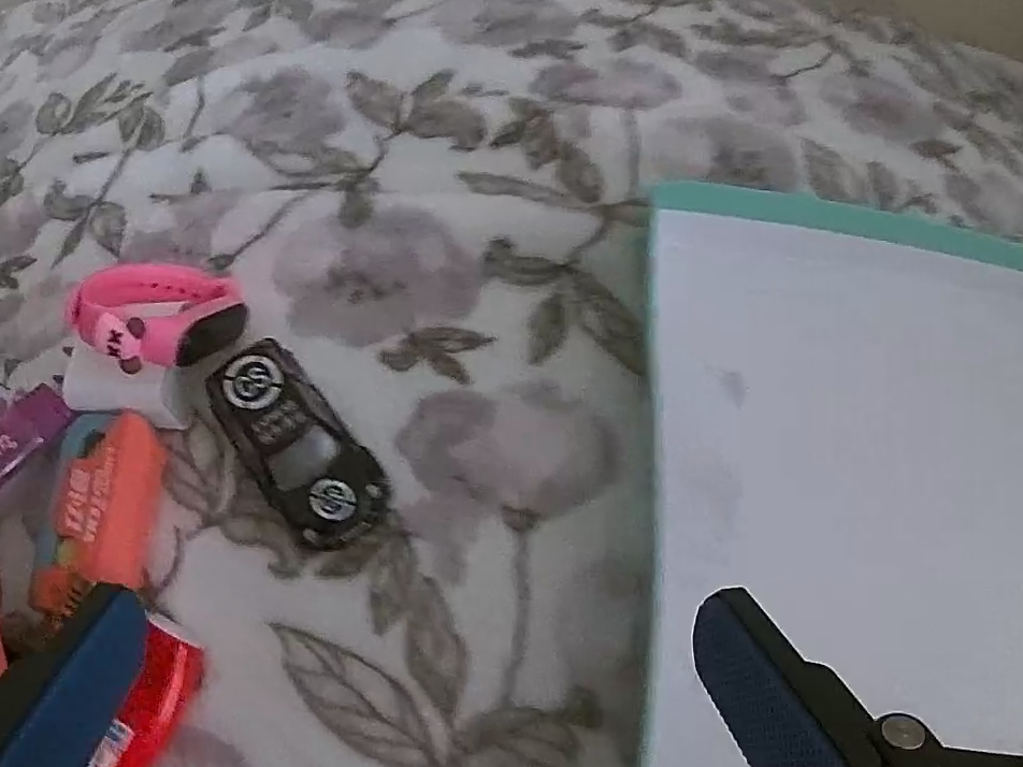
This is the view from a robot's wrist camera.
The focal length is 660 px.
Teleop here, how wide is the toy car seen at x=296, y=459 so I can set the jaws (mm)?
30 mm.

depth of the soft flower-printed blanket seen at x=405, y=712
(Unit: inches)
6.8 in.

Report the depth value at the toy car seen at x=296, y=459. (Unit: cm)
18.8 cm.

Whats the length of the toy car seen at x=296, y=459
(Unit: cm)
6.6 cm.

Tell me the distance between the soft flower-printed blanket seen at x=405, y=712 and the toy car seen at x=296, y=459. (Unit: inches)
3.1 in.

